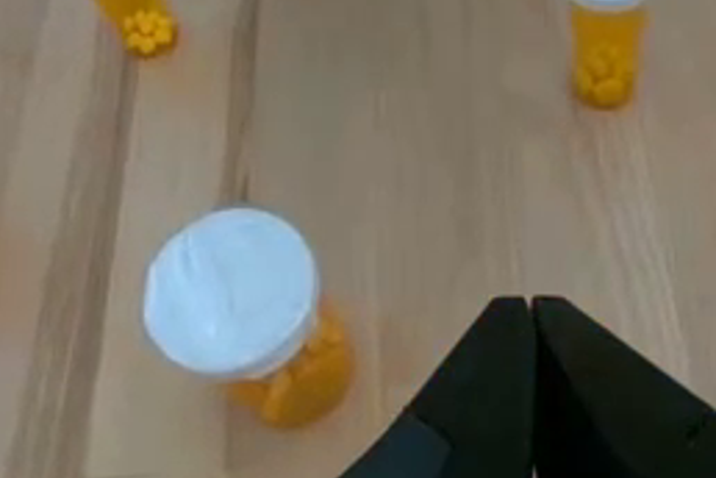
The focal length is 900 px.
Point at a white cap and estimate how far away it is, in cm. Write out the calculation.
Location: (231, 270)
Endpoints: (145, 294), (317, 294)
Apparent span = 317 - 145 = 172 px
Physical span ≈ 4.5 cm
Distance from the camera = focal length * physical span / apparent span = 900 * 4.5 / 172 = 23.5 cm
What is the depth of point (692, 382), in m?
0.265
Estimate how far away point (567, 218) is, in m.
0.296
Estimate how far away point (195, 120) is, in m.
0.337
